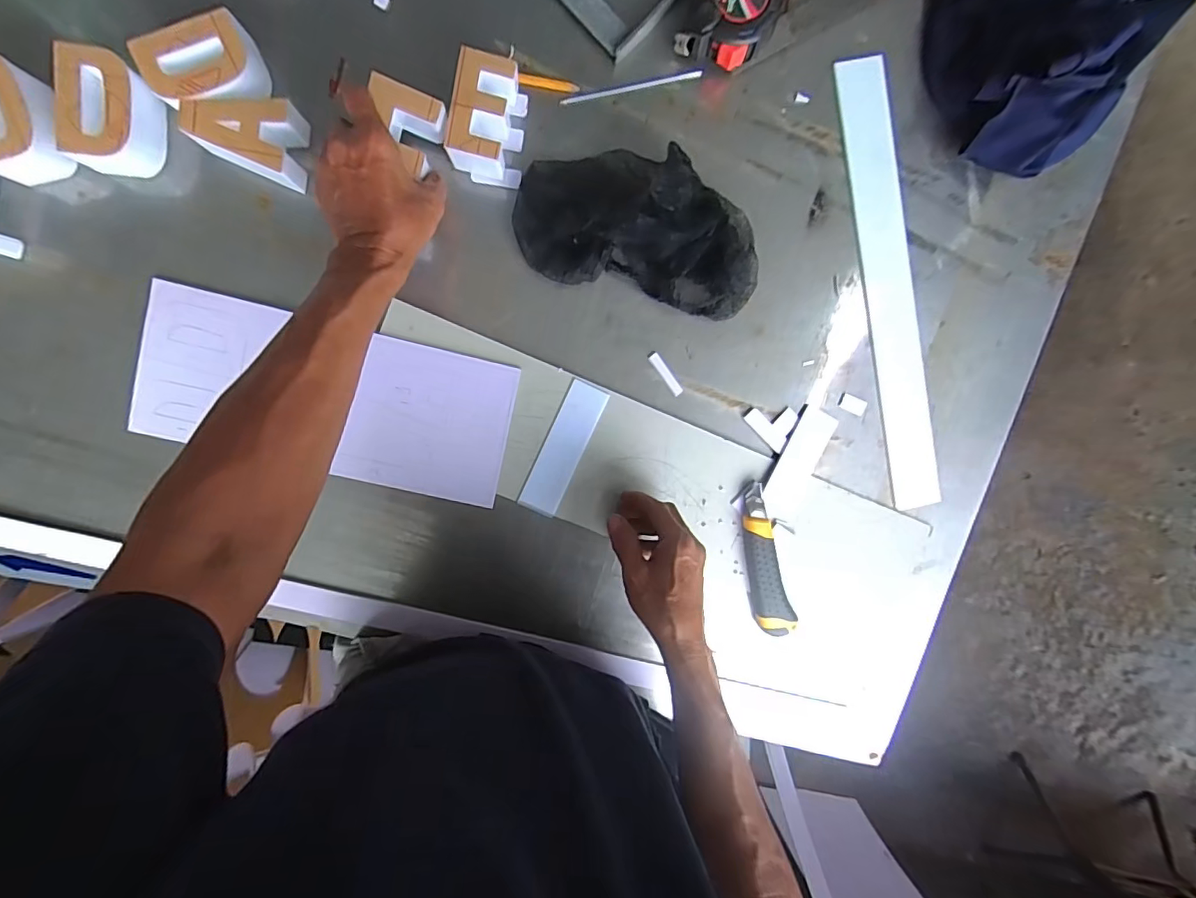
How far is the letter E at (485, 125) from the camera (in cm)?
45.5
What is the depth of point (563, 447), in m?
0.51
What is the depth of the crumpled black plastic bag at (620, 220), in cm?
47.0
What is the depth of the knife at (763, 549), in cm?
53.0
